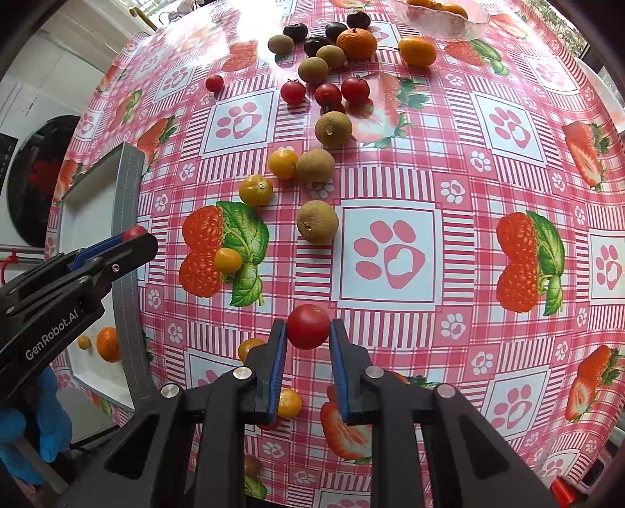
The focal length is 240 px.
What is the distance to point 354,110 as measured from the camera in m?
0.162

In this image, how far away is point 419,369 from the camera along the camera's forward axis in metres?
0.142

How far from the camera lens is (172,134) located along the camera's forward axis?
0.208m

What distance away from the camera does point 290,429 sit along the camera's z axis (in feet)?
0.528

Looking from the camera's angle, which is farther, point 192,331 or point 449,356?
point 192,331

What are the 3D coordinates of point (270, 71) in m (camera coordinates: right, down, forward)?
(-0.037, -0.200, 0.185)

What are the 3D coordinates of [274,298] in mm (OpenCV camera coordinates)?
(-23, 23, 170)

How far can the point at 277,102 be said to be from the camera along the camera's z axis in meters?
0.180

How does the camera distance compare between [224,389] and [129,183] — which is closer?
[224,389]

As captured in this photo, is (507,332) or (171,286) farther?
(171,286)

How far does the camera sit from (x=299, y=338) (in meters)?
0.112

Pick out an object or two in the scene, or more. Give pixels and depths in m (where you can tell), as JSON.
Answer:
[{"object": "mandarin", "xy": [108, 344], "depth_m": 0.173}, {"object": "tray", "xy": [130, 183], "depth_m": 0.197}, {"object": "small yellow fruit", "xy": [84, 342]}]

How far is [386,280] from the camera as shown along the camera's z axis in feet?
0.494

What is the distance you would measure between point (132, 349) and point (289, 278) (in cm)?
17.2

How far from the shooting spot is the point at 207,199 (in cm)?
18.9

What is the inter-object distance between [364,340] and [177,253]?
171 millimetres

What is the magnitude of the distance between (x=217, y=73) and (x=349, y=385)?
32.0cm

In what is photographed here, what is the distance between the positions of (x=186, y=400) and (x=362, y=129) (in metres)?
0.196
